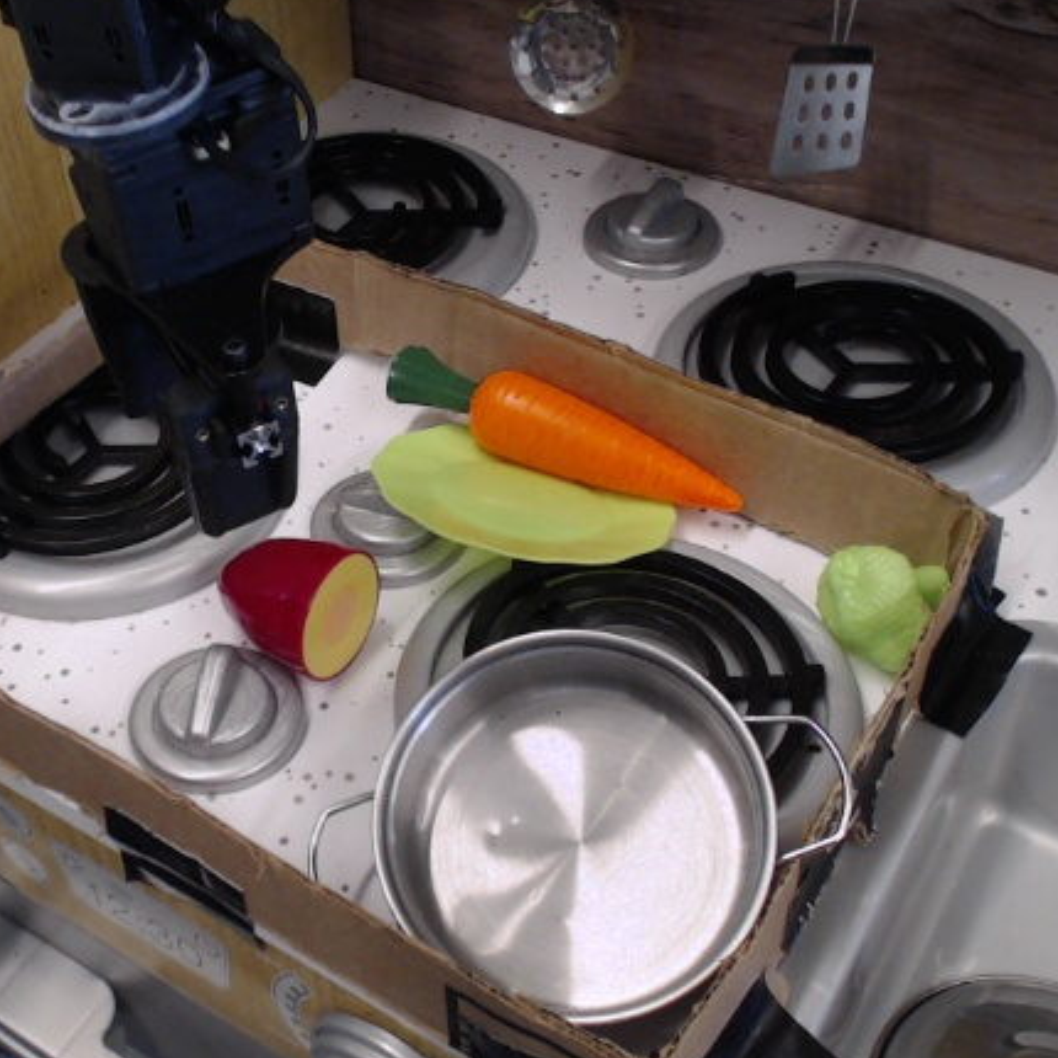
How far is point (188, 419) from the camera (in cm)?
33.2
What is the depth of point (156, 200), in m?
0.324
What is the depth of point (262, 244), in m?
0.345
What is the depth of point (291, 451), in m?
0.354
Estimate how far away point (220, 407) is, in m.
0.334
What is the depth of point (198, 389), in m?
0.336
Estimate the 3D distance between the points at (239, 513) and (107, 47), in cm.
11.8
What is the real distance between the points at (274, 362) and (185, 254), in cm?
3.1
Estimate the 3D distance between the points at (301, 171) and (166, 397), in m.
0.059
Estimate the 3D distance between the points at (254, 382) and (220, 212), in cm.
3.9
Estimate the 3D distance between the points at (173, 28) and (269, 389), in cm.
7.9
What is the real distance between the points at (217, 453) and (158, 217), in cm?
5.4
